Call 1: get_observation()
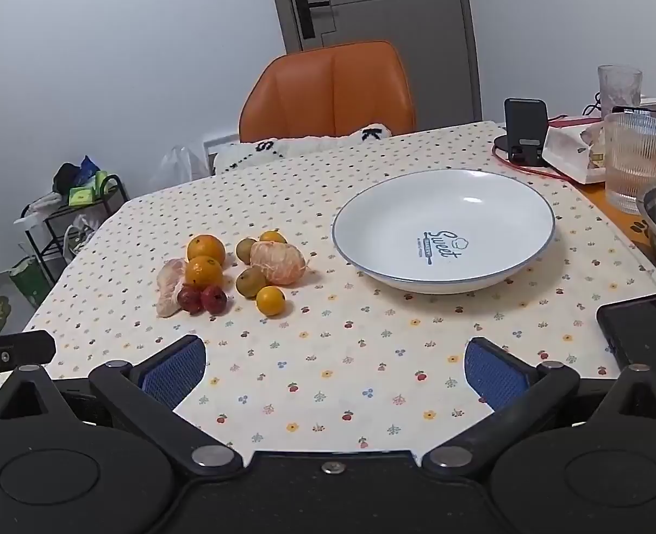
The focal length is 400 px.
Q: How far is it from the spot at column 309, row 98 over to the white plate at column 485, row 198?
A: 0.713 m
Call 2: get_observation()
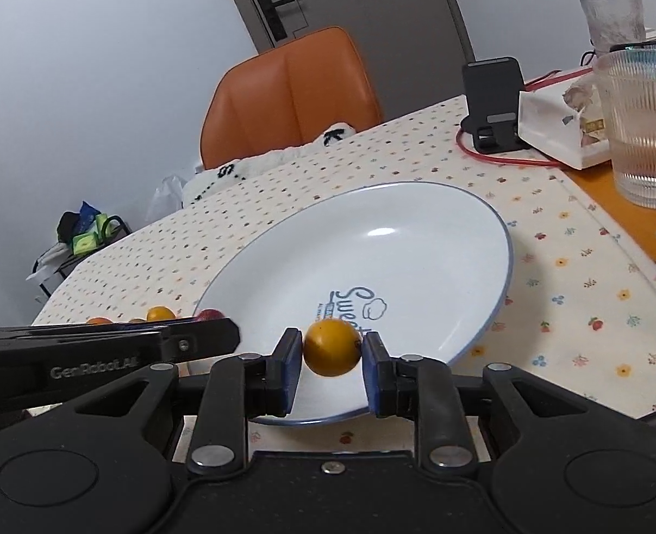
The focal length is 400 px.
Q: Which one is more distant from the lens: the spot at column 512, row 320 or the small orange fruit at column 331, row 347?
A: the spot at column 512, row 320
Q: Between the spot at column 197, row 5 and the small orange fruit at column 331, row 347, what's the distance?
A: 1.801 m
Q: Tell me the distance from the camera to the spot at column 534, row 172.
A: 0.305 m
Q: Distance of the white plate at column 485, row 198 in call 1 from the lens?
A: 0.408 m
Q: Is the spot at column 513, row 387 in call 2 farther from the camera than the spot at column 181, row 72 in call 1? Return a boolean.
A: false
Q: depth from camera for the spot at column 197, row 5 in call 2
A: 1.413 m
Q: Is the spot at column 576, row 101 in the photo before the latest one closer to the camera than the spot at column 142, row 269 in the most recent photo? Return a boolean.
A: false
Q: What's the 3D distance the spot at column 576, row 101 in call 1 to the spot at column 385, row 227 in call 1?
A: 1.049 m
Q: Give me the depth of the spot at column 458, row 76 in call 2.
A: 1.628 m
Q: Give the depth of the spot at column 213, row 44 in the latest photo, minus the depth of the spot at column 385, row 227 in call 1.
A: 1.098 m
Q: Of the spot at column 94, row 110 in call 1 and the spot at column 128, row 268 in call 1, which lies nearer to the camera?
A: the spot at column 128, row 268 in call 1
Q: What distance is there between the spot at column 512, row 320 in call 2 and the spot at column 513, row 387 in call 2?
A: 0.143 m
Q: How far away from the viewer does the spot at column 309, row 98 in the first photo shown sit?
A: 0.985 m
